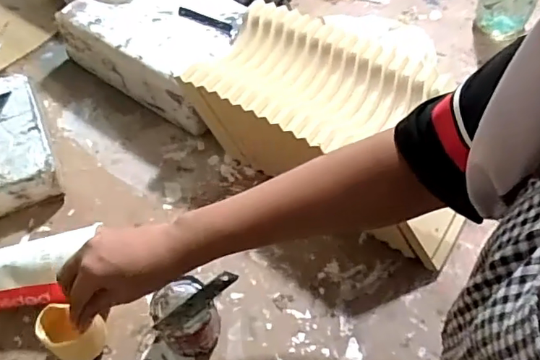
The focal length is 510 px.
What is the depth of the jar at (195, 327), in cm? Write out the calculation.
Edges: (172, 281), (205, 355)
True size: about 8.6 cm
Size in pixels = sqrt((205 - 172)^2 + (355 - 281)^2) = 81 px
Distance from the camera = focal length * true size / size in pixels = 510 * 8.6 / 81 = 54.1 cm
